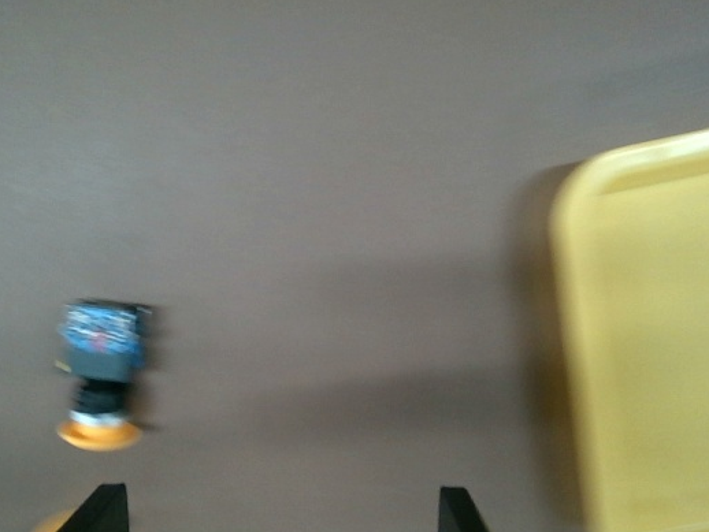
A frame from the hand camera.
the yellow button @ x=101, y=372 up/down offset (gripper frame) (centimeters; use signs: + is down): -1.0
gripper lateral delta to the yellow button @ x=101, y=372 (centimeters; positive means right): -10.7
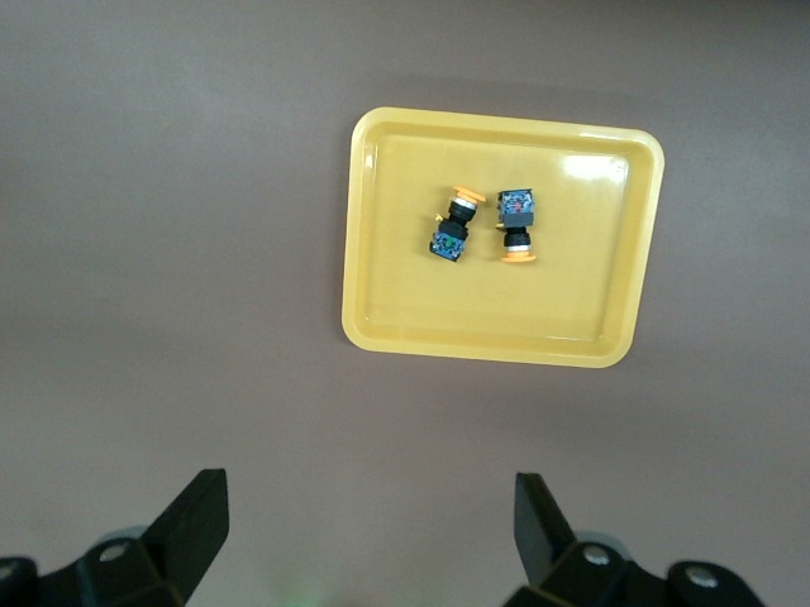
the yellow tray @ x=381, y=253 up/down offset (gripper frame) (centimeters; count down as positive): -7.2
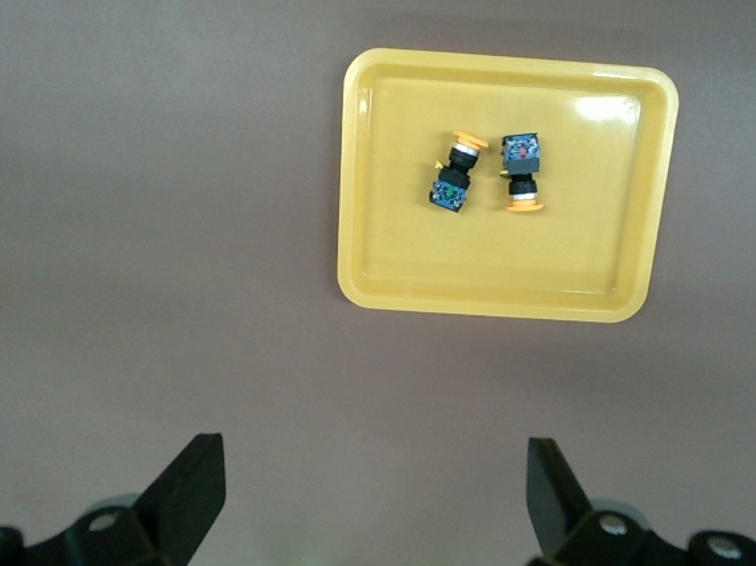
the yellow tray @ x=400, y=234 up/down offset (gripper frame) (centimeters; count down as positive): -4.2
